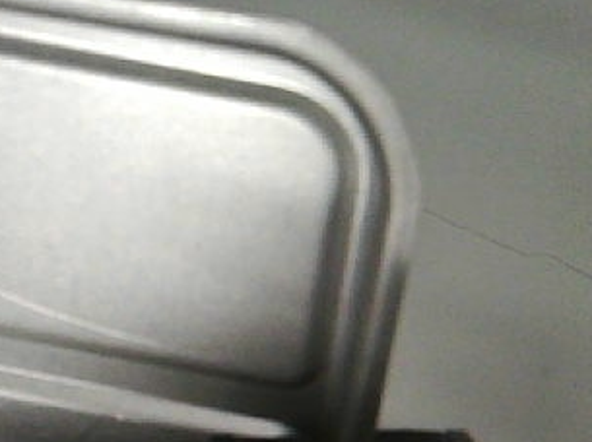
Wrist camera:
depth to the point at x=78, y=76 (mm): 120
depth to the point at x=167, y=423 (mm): 125
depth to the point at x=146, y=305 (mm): 122
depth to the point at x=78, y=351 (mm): 125
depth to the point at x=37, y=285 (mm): 123
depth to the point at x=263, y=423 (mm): 120
